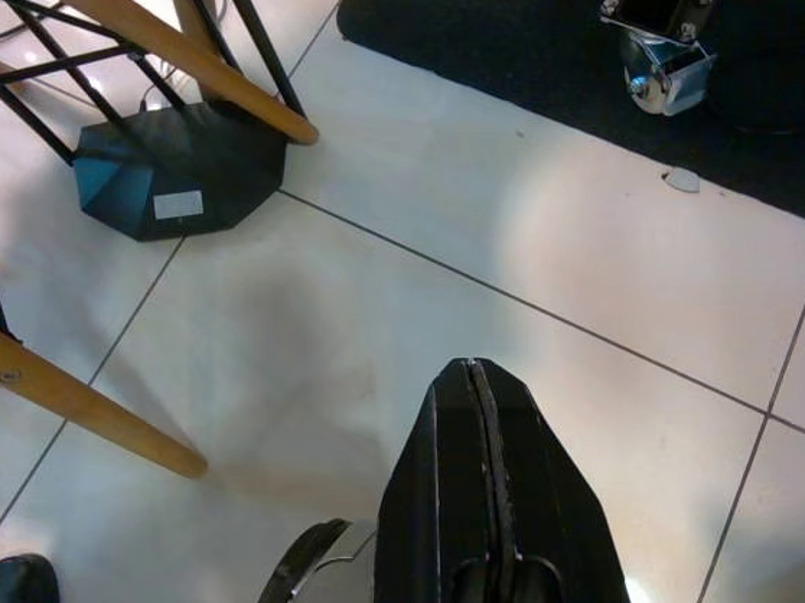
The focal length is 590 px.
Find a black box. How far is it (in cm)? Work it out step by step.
Position in the image: (178, 179)
Edges: (77, 188), (286, 154)
Size in the image = √((286 − 77)² + (188 − 154)²) = 212 px
Real size ≈ 24.7 cm
Depth = focal length × real size ÷ size in the image = 590 × 24.7 ÷ 212 = 68.7 cm
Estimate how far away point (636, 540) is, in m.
0.539
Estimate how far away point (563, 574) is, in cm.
6.3
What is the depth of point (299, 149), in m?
0.673
